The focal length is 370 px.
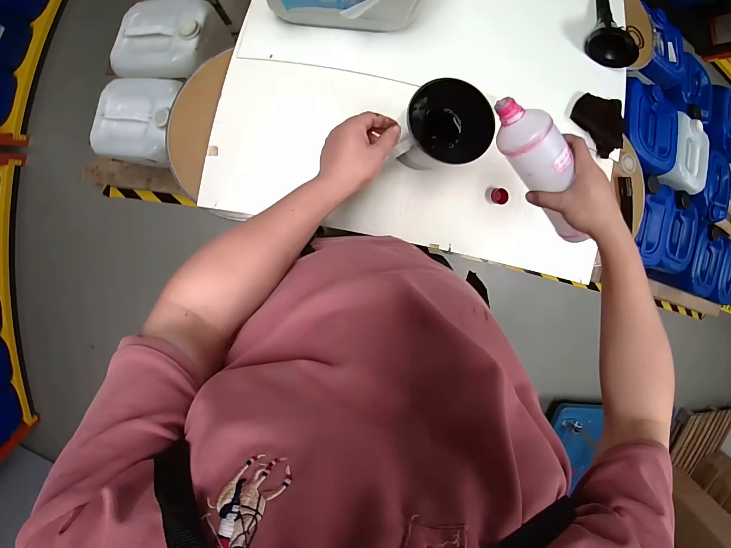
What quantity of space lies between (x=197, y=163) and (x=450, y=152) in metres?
0.470

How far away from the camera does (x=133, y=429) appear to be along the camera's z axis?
16.8 centimetres

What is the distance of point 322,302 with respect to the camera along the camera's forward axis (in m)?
0.291

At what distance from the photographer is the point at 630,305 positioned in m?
0.312

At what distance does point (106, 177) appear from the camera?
1.163m

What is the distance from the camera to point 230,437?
165mm

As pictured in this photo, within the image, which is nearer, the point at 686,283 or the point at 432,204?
the point at 432,204

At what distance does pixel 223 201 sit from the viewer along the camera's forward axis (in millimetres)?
1167

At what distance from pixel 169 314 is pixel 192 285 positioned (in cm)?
3.8

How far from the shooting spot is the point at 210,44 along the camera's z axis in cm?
80.2

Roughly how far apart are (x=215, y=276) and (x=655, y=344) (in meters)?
0.442

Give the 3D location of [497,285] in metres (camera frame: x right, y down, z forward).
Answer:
(0.600, 0.048, 1.599)

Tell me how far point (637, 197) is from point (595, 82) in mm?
321

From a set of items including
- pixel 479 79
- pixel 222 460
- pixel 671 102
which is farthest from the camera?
pixel 671 102

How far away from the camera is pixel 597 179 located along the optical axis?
1.202ft

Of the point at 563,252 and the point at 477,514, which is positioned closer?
the point at 477,514

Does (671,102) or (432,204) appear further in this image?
(671,102)

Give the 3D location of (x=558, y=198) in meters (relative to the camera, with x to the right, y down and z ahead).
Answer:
(0.236, -0.095, 0.399)

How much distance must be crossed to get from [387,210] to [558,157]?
0.363 m

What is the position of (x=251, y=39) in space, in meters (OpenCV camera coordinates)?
(-0.233, -0.477, 0.604)

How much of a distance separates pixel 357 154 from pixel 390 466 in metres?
0.353

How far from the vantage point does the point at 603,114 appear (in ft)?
2.225

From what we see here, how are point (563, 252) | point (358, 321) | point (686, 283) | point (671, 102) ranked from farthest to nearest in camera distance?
1. point (686, 283)
2. point (671, 102)
3. point (563, 252)
4. point (358, 321)
